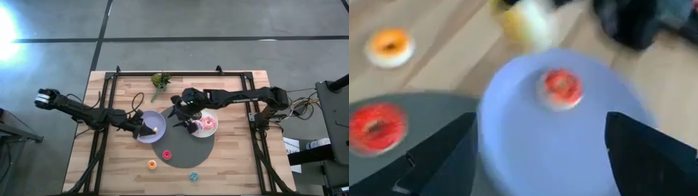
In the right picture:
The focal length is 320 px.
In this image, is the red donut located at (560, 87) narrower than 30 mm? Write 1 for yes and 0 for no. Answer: 0
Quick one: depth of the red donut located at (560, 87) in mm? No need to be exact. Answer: 364 mm
